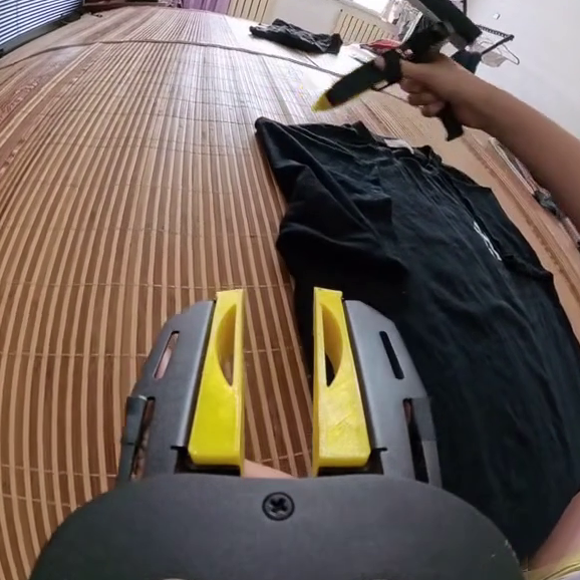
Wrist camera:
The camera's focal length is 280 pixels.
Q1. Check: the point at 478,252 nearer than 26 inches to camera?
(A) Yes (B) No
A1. (A)

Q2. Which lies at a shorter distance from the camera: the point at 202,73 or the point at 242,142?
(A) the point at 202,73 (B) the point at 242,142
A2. (B)

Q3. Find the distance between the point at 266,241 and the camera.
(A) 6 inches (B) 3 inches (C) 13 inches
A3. (C)

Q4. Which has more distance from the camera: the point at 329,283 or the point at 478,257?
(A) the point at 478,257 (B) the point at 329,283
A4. (A)

